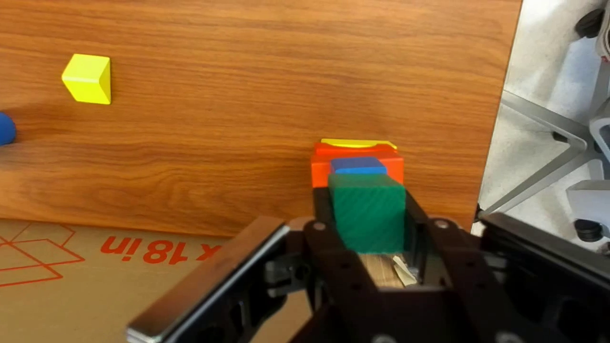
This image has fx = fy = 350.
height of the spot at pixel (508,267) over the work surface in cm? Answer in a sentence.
The spot at pixel (508,267) is 21.1 cm above the work surface.

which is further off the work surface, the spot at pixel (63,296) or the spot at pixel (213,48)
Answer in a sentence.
The one that's higher is the spot at pixel (63,296).

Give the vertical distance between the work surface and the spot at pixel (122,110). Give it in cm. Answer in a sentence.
The spot at pixel (122,110) is 0.0 cm above the work surface.

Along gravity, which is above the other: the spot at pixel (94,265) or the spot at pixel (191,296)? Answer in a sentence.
The one that's higher is the spot at pixel (191,296).

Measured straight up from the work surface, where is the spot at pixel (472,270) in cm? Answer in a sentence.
Measured up from the work surface, the spot at pixel (472,270) is at 23.6 cm.

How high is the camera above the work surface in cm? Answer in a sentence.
The camera is 32.1 cm above the work surface.

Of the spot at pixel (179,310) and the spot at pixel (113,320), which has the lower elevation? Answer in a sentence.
Of the spot at pixel (179,310) and the spot at pixel (113,320), the spot at pixel (113,320) is lower.

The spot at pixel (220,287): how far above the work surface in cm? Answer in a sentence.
Measured up from the work surface, the spot at pixel (220,287) is at 23.8 cm.

